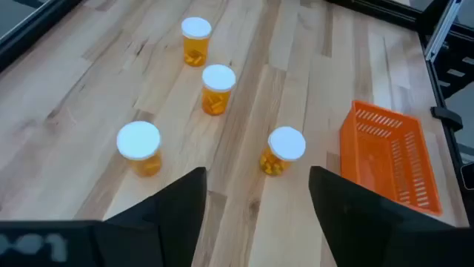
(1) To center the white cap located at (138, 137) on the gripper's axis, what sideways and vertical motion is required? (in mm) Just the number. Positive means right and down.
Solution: [-118, +34]
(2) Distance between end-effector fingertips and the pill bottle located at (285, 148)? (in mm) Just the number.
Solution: 183
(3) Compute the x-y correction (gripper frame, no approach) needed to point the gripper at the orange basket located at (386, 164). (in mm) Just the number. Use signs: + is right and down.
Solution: [+227, +119]
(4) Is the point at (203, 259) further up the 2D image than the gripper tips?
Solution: no
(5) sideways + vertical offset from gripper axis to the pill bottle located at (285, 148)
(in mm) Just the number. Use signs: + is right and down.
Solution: [+45, +57]
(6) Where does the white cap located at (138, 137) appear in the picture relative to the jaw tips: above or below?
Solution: above
